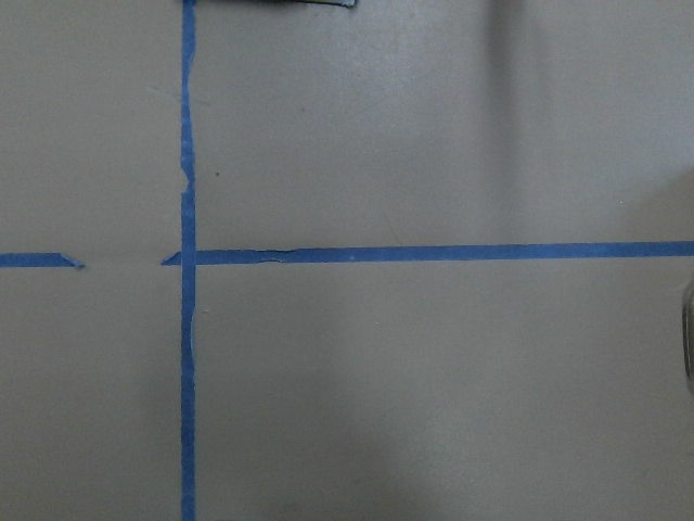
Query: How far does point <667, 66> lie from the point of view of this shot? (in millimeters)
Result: The depth is 343 mm.
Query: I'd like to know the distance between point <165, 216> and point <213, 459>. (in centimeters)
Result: Around 17.1 cm.
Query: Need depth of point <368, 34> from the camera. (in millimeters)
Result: About 348 mm from the camera.
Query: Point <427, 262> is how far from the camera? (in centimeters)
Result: Point <427, 262> sits about 34.3 cm away.
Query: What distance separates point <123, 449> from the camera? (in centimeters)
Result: Point <123, 449> sits about 34.5 cm away.
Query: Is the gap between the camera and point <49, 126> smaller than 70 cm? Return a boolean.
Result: true
